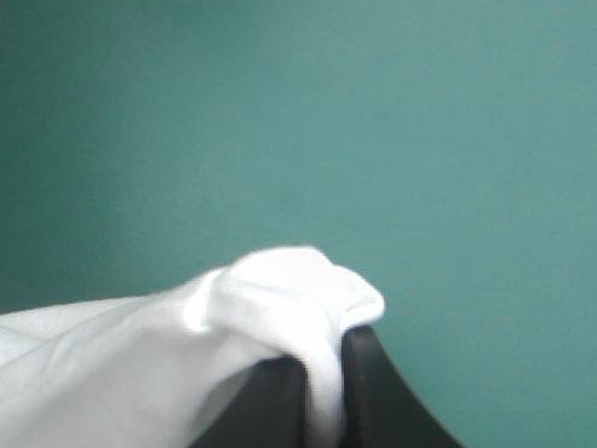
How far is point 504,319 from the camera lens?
0.749 feet

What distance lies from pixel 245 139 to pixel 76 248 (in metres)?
0.076

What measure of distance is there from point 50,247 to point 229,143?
0.256 ft

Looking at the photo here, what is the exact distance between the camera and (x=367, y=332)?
11.6 centimetres

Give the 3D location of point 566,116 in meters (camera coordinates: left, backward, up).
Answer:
(-0.110, -0.243, 0.044)

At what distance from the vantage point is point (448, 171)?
0.782 feet

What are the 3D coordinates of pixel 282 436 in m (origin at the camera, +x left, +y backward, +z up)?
(0.002, -0.079, -0.028)

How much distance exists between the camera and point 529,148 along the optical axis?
0.240 metres

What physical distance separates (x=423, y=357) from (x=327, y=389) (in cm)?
13.5

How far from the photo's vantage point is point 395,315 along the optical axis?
229 millimetres

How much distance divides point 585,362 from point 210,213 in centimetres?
15.4

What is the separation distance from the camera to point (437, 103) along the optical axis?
9.58 inches

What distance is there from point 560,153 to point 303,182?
105 millimetres

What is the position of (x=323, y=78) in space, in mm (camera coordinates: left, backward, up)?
(-10, -244, 60)

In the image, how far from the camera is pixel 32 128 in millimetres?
238

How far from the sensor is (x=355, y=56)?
0.246m

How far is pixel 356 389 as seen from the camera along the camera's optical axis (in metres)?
0.093

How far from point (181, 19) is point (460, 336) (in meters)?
0.169
